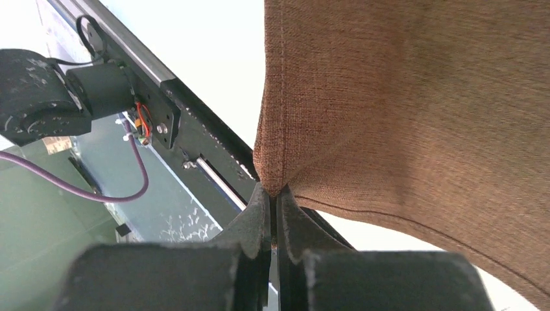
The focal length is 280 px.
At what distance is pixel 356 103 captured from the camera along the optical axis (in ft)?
0.51

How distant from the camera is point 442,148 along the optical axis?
157mm

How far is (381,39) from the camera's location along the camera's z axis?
0.15 m

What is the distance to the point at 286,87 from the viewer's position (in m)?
0.13

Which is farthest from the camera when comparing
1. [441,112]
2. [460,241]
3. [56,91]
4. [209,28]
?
[56,91]

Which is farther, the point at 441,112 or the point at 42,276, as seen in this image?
the point at 42,276

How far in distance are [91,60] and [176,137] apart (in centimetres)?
21.6

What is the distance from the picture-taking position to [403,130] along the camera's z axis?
165 millimetres

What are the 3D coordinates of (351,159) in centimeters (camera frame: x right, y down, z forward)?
(4.6, 0.3, 17.4)

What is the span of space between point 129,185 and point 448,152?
0.56m

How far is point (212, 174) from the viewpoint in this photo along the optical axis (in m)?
0.33

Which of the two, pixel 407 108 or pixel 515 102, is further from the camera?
pixel 407 108

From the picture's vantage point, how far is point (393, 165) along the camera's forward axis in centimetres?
17.5

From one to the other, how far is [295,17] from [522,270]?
7.14 inches

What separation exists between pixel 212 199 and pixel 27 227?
1244 mm

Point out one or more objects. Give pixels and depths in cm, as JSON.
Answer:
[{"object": "cloth", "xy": [402, 97], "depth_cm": 15.8}]

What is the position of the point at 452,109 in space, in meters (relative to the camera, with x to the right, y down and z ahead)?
(0.092, -0.024, 0.145)

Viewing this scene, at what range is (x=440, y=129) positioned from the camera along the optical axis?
15.3 centimetres
